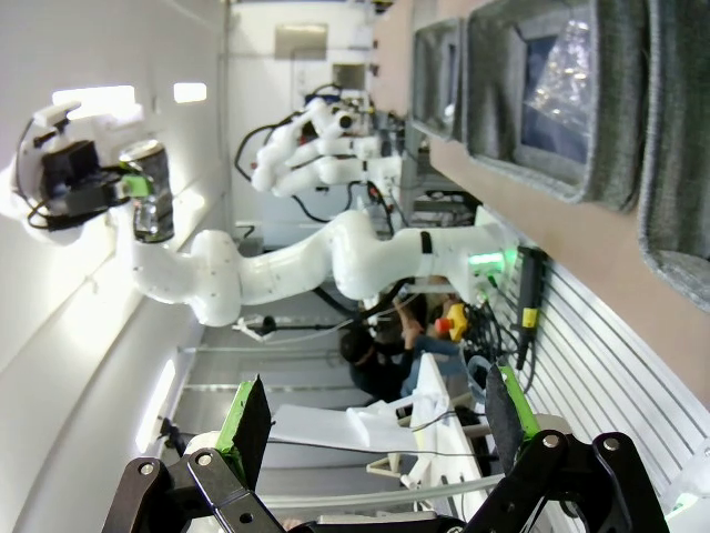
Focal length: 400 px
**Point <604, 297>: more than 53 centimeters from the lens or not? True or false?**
false

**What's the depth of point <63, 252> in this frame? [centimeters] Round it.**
189

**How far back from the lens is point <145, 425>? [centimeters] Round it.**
274

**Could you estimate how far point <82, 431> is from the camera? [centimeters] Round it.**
191

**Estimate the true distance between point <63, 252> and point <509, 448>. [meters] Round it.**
2.45

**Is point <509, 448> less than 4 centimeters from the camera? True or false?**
false

